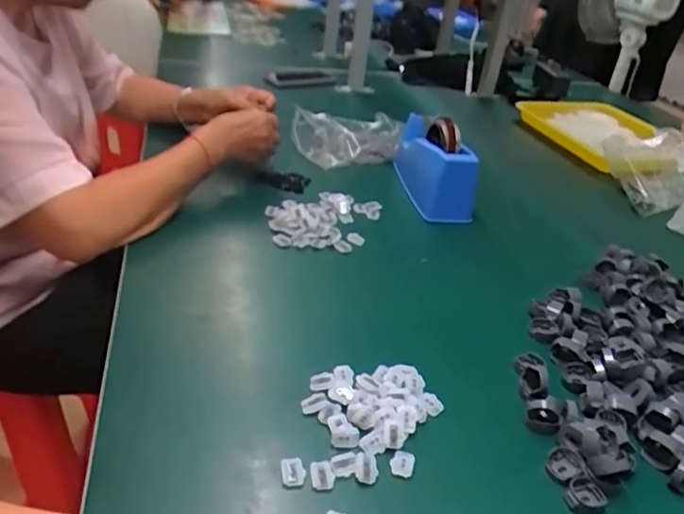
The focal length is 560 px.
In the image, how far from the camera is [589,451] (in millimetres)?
425

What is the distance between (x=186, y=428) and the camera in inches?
16.64

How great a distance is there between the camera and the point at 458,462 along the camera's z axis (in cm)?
43.6

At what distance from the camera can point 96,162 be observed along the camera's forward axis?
90.9 cm

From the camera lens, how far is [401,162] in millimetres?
850

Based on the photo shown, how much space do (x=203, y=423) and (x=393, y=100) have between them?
1.050m

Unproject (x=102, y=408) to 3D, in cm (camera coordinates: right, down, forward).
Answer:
(-18.3, 11.6, 42.5)

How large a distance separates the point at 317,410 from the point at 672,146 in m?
0.778

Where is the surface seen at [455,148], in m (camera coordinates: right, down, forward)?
(0.154, -0.147, 0.754)

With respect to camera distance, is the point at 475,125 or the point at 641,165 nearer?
the point at 641,165

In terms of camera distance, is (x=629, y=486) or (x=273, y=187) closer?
(x=629, y=486)

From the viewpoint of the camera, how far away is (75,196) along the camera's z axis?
1.830 feet

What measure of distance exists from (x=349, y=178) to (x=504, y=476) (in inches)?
20.85

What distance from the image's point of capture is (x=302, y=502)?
0.391 m

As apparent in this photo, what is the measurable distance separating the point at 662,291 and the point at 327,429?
40.9 centimetres

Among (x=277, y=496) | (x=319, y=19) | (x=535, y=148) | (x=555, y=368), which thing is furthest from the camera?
(x=319, y=19)

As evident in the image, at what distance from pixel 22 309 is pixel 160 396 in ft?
1.291

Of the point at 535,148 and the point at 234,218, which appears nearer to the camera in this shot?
the point at 234,218

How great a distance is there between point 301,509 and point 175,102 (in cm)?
67.3

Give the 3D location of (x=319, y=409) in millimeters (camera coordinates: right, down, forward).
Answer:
(-18, 126, 459)

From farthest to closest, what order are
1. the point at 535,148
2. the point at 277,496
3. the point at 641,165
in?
the point at 535,148 → the point at 641,165 → the point at 277,496

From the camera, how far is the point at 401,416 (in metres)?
0.447

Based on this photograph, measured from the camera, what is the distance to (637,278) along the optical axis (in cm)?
64.7
